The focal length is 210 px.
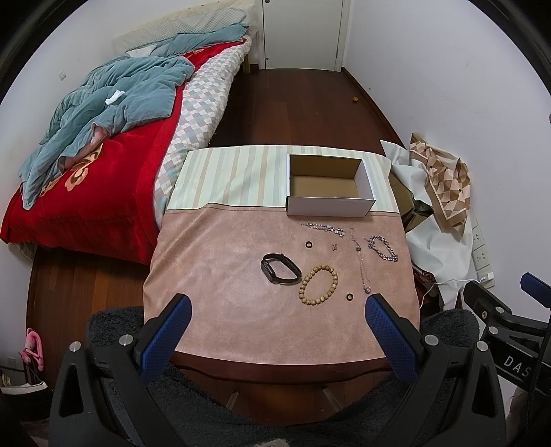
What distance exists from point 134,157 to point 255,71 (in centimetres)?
207.1

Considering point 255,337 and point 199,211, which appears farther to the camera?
point 199,211

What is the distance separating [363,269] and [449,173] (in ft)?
2.33

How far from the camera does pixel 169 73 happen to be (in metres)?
0.62

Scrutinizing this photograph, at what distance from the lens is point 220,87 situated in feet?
2.51

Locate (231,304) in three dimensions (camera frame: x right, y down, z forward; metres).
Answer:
(-0.085, 0.133, 0.372)

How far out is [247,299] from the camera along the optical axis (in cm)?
37.7

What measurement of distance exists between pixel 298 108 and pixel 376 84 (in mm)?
711

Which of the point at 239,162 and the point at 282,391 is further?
the point at 282,391

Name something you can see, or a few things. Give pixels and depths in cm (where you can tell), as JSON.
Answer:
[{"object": "cloth-covered table", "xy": [214, 275], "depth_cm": 39.6}, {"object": "small dark ring", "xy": [350, 296]}, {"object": "bed", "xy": [103, 193], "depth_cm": 43.4}, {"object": "heavy chain bracelet", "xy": [382, 248]}, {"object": "box", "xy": [329, 206], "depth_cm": 41.7}, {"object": "black band", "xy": [281, 269]}]

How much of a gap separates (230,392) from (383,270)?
0.72 meters

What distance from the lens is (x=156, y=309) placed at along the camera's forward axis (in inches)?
14.07

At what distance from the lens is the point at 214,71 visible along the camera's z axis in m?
0.82

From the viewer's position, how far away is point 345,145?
1.21 m

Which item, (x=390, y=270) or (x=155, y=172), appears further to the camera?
(x=155, y=172)

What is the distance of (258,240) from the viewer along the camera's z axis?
1.413ft

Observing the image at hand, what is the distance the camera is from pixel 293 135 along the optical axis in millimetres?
1250

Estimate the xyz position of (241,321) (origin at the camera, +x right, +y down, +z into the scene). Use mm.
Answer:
(-65, 160, 358)
